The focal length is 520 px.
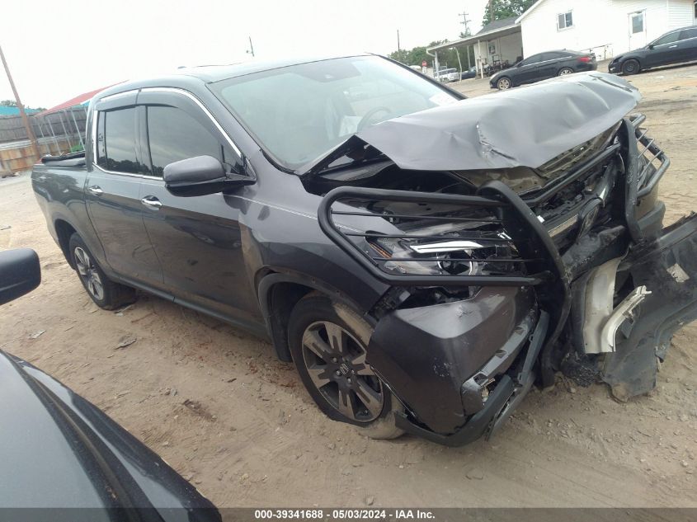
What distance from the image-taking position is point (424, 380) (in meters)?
1.99

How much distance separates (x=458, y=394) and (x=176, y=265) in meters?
2.22

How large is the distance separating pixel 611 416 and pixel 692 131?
265 inches

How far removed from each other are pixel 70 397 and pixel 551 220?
6.57 ft

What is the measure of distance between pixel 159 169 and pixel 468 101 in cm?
205

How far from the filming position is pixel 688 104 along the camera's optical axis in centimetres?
975

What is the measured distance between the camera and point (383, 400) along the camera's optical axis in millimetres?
2469

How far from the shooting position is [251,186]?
9.05ft

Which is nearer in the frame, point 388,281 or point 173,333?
point 388,281

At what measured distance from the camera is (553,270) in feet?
6.90

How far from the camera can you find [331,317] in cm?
245

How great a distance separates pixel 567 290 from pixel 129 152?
3153 millimetres

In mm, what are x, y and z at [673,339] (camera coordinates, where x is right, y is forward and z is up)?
(1874, 3012, -452)

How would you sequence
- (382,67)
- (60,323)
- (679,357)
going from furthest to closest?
(60,323), (382,67), (679,357)

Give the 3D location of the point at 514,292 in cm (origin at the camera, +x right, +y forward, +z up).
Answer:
(67, 212, -13)

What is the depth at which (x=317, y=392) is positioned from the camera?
284cm

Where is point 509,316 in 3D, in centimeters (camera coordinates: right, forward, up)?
(64, 208, -22)

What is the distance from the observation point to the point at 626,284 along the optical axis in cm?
282

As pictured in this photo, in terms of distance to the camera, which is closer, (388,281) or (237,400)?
(388,281)

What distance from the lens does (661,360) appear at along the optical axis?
2627 mm

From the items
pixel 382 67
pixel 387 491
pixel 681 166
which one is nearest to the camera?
pixel 387 491

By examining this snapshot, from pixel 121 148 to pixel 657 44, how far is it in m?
20.8

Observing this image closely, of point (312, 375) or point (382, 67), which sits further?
point (382, 67)
